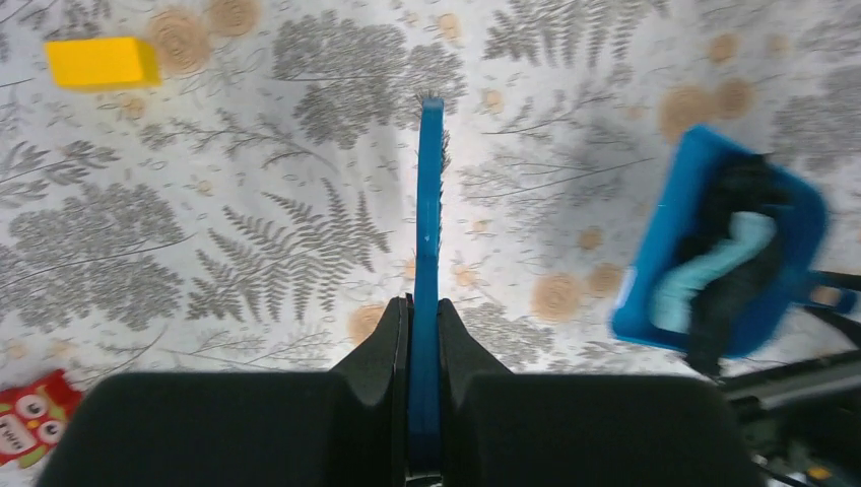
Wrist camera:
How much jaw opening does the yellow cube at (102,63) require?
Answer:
0.030 m.
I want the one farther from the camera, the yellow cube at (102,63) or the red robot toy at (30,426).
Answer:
The red robot toy.
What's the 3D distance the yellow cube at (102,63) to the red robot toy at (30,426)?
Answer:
0.254 m.
